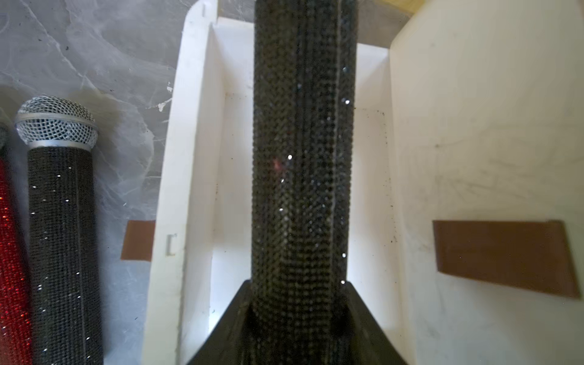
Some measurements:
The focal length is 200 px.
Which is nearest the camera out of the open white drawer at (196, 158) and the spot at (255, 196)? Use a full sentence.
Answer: From the camera's viewpoint, the closer of the open white drawer at (196, 158) and the spot at (255, 196) is the spot at (255, 196).
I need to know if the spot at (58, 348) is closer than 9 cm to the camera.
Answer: No
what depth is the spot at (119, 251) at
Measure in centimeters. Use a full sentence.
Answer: Along the camera's viewing axis, the spot at (119, 251) is 20.6 cm out.
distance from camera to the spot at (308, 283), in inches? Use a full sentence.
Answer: Seen from the camera, the spot at (308, 283) lies at a depth of 2.5 in.
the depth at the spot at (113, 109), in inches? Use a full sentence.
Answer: From the lens, the spot at (113, 109) is about 8.9 in away.
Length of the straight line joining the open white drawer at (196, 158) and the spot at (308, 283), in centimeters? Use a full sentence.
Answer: distance from the open white drawer at (196, 158) to the spot at (308, 283) is roughly 8.2 cm
